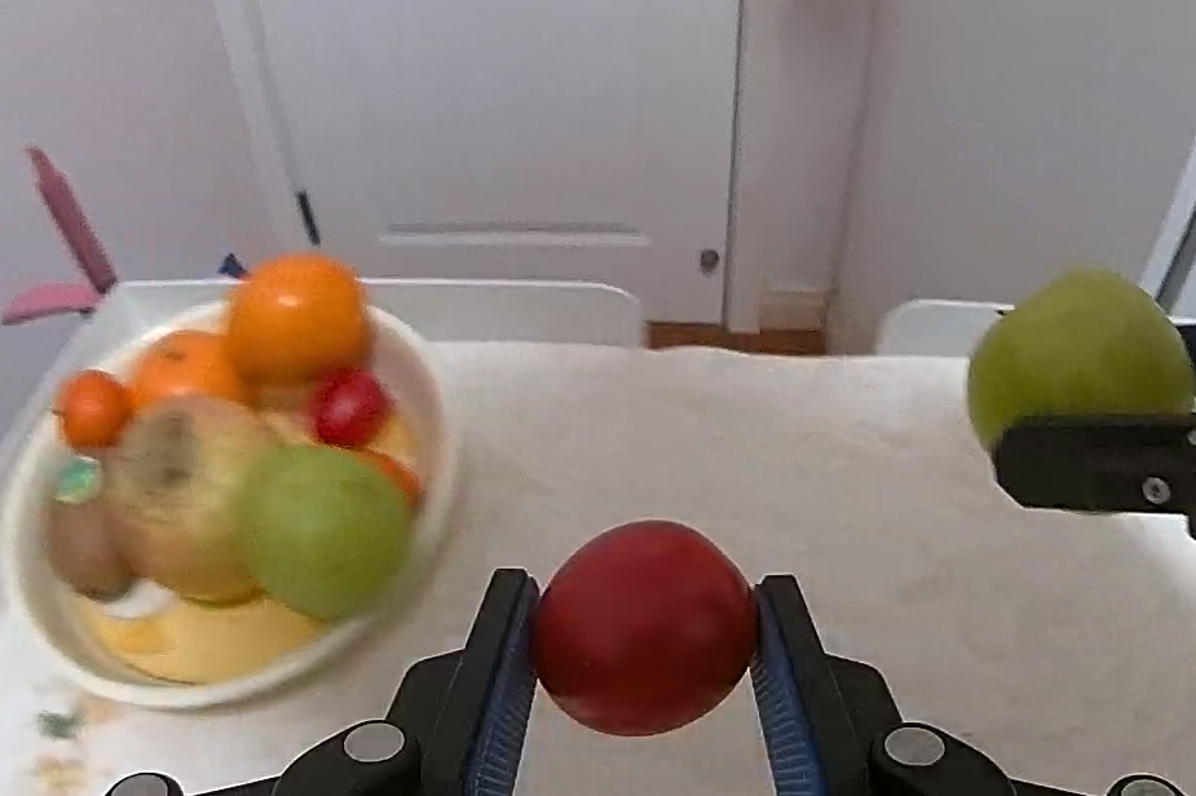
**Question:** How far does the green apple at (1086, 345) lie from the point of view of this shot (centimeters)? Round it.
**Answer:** I'd say 15 cm.

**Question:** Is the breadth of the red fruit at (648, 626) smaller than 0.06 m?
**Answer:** yes

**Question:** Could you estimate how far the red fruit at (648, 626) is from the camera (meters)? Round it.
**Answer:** 0.10 m, roughly.

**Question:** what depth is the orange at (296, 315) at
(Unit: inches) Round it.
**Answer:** The orange at (296, 315) sits about 11 in away.

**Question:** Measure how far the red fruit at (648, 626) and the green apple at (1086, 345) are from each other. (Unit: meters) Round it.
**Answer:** It comes to 0.12 m.

